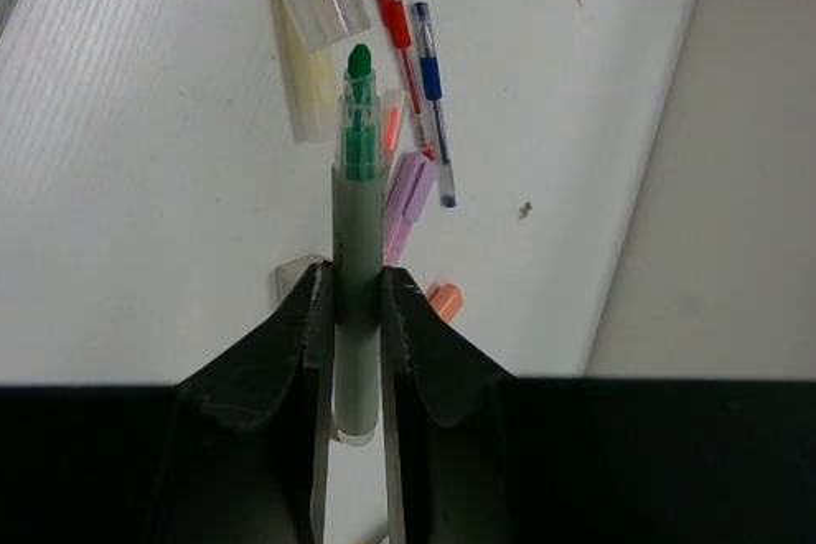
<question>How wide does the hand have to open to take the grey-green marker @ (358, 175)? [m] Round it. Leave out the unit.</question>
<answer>0.01</answer>
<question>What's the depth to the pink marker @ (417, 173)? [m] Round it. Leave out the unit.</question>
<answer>0.43</answer>
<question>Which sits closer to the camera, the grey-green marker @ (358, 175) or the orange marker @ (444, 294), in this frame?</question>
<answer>grey-green marker</answer>
